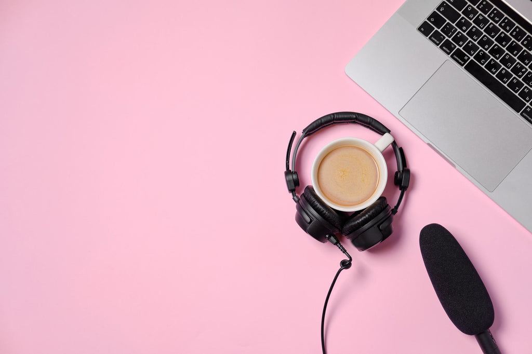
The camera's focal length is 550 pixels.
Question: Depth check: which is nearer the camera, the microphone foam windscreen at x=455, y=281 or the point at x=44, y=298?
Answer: the microphone foam windscreen at x=455, y=281

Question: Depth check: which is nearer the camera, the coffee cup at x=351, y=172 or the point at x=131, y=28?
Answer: the coffee cup at x=351, y=172

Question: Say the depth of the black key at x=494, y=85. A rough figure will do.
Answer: 70 centimetres

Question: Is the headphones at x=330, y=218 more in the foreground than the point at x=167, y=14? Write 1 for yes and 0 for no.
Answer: 1

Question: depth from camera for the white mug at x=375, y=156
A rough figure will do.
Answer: 69 centimetres

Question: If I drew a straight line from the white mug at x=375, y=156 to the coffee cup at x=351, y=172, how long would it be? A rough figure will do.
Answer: 4 centimetres

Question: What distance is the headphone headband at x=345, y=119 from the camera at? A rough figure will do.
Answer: 71 centimetres

